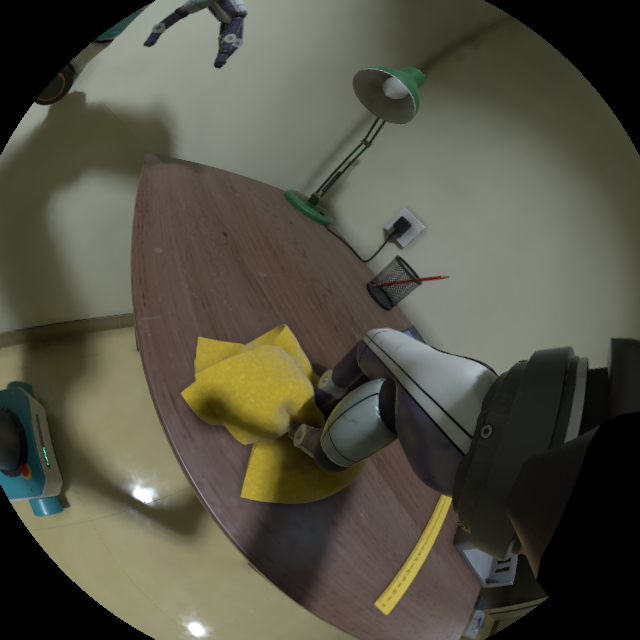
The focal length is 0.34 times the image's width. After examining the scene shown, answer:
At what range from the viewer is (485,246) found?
393mm

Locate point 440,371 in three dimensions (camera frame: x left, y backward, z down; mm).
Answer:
(-39, -61, 17)

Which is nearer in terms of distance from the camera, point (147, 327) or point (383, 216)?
point (147, 327)

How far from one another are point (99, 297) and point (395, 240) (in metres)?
1.02

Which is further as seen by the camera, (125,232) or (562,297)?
(125,232)

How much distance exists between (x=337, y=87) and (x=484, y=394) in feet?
2.50

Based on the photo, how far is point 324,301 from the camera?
31.7 cm

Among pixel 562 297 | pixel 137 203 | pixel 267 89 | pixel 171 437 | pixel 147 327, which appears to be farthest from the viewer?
pixel 267 89

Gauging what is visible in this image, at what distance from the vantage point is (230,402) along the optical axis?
119 millimetres

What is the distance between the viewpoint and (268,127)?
41.9 cm

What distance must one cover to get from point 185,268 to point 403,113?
47.6 cm

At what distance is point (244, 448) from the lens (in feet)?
0.42

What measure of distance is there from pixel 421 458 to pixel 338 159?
80.9 centimetres

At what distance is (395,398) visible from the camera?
0.07 metres

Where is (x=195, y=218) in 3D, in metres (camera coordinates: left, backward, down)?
(0.172, -0.243, -0.140)

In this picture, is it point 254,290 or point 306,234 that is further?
point 306,234

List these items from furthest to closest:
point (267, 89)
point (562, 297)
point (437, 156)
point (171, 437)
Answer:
point (437, 156), point (267, 89), point (562, 297), point (171, 437)

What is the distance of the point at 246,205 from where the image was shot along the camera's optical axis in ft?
1.18

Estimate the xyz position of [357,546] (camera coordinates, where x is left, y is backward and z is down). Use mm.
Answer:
(-32, -111, 195)

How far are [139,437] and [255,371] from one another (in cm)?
81.5

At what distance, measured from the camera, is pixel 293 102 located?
37.3cm

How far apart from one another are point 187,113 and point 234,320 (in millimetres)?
536

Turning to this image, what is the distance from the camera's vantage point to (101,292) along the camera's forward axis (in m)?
0.49
